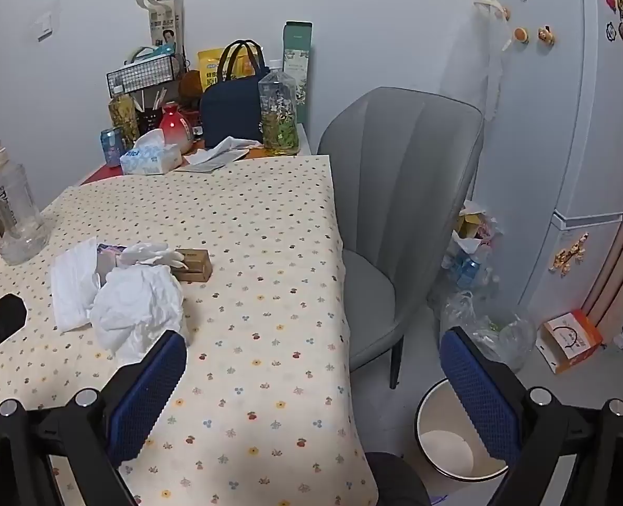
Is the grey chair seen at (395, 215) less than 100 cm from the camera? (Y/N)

Y

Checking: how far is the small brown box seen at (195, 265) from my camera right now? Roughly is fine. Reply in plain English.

Close to 36 cm.

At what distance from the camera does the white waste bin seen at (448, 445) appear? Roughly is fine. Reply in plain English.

64 cm from the camera.

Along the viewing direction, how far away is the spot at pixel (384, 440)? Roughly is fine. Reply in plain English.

It's 87 cm away.

